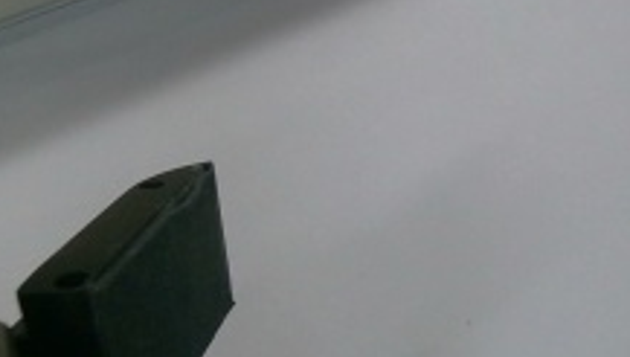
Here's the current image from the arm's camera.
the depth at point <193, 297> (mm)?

97 millimeters

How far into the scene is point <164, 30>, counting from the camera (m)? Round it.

0.22 meters

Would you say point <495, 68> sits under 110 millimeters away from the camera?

no

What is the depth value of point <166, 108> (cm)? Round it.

21 centimeters

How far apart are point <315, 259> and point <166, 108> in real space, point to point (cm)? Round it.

7 centimeters

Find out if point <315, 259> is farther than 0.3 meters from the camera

no

